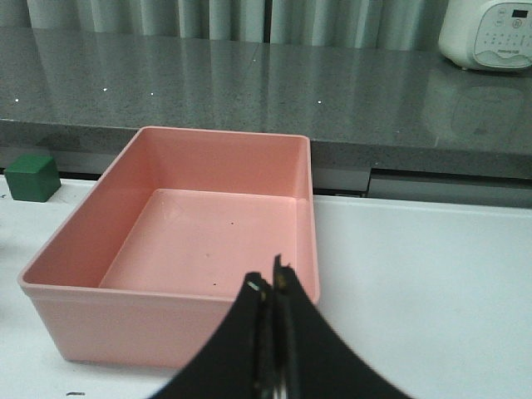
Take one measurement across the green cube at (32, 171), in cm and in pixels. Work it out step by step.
Physical size ≈ 6.8 cm
Opposite edges: (32, 155), (32, 200)
Apparent size = 200 - 155 = 45 px
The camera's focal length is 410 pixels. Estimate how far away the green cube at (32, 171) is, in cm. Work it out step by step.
Depth = focal length × physical size / apparent size = 410 × 6.8 / 45 = 62.0 cm
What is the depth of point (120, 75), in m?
0.806
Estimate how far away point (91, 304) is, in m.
0.328
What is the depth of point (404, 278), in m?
0.488
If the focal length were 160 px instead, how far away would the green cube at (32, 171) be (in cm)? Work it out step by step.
Depth = focal length × physical size / apparent size = 160 × 6.8 / 45 = 24.2 cm
